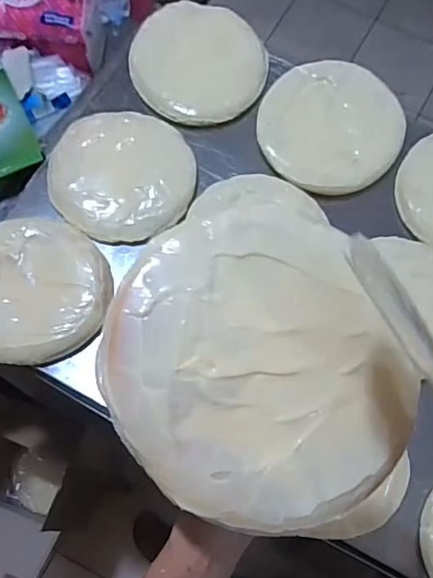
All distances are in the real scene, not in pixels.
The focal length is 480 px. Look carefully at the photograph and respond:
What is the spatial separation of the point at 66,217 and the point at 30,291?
0.374 ft

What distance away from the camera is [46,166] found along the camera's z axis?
0.758 meters

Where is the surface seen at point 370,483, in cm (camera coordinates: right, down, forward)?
(9.8, 12.5, 27.6)

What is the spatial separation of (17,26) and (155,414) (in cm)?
83.4

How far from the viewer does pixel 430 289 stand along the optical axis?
661 mm

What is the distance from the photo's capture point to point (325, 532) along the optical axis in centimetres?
51.7

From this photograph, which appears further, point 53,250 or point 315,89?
point 315,89

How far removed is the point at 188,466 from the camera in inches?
10.10

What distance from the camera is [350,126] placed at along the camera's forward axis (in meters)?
0.770

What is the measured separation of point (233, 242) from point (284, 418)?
0.107 metres

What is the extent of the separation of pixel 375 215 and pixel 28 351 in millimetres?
513

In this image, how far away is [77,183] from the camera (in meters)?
0.744

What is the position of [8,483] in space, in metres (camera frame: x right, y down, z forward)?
(-0.478, 0.462, 1.052)

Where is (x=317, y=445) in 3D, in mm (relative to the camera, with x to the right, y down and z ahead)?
(62, 98, 273)

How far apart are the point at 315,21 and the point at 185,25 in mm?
1429

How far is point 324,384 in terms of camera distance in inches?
11.16

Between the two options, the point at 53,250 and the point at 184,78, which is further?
the point at 184,78

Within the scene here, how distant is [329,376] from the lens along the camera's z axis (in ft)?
0.935

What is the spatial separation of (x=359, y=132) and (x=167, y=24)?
0.318 meters

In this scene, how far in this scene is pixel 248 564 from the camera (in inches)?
43.16
